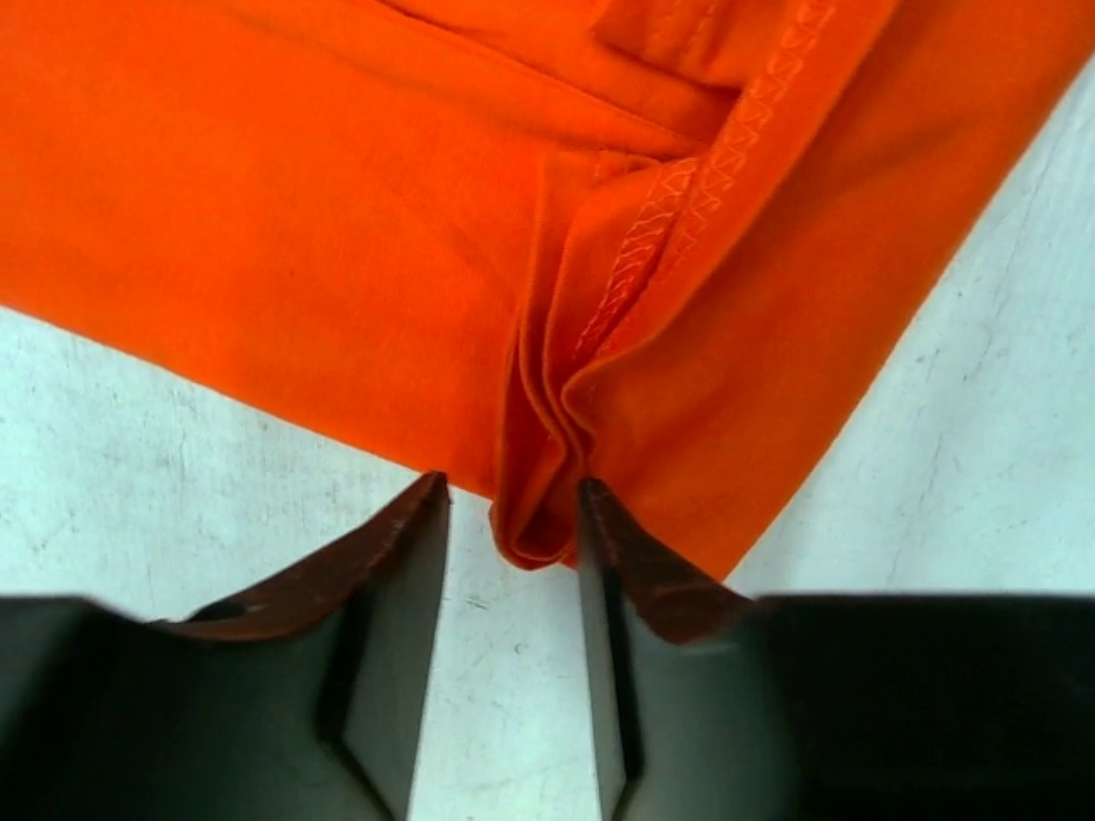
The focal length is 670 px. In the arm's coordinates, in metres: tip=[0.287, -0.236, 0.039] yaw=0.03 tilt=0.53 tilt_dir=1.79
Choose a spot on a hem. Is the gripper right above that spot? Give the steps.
Hem: pixel (544, 495)
Spot straight below the gripper: (517, 472)
Offset right in the picture ≈ 0.006 m
Offset up in the picture ≈ -0.005 m
Picture right, in the arm's axes = (cos(yaw), sin(yaw)) = (cos(0.03), sin(0.03)) = (1.000, 0.030)
Picture up, in the arm's axes = (-sin(yaw), cos(yaw)) = (-0.030, 1.000)
Move = offset right × picture right + offset up × picture up = 0.006 × (1.000, 0.030) + (-0.005) × (-0.030, 1.000) = (0.006, -0.005) m
New position = tip + move = (0.287, -0.236) + (0.006, -0.005) = (0.293, -0.241) m
Length of the move = √(0.006² + (-0.005)²) = 0.008 m
Lined up (within 0.02 m)? 0.008 < 0.02, so yes
